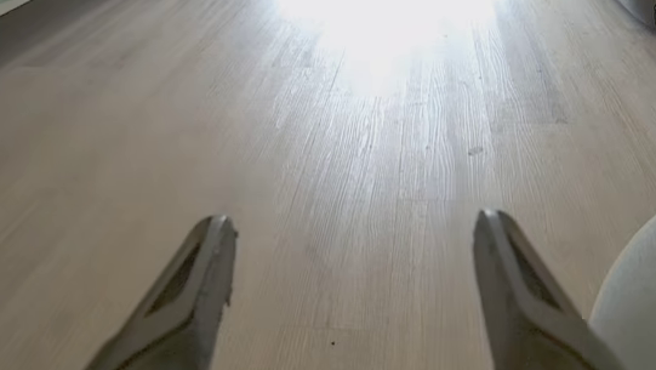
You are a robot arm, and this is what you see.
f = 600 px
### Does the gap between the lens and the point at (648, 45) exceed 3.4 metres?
No

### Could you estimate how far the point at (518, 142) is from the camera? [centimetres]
116.9 centimetres

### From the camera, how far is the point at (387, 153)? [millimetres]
1168 millimetres

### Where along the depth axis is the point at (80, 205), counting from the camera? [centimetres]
110.2 centimetres

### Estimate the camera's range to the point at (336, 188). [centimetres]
108.6 centimetres

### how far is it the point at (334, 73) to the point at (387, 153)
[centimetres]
43.1 centimetres

